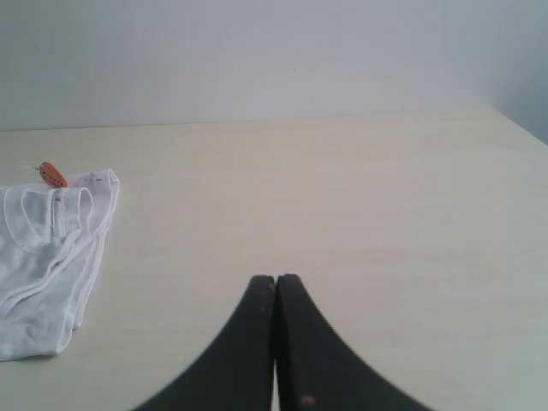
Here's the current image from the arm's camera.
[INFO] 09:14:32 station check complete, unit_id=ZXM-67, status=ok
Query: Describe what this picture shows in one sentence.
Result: A pale grey or white piece of fabric, with a small orange-brown item at its top, lies at the left of a mostly empty light wooden table, and a dark gripper points in from the bottom.
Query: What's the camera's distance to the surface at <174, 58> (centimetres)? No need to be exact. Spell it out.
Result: Sixty centimetres
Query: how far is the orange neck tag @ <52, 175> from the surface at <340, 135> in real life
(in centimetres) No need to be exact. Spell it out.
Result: Thirty-eight centimetres
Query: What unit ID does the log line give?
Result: ZXM-67
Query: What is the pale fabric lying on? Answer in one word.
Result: Table
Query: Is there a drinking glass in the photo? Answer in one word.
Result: No
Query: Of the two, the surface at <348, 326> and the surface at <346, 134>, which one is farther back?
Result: The surface at <346, 134>
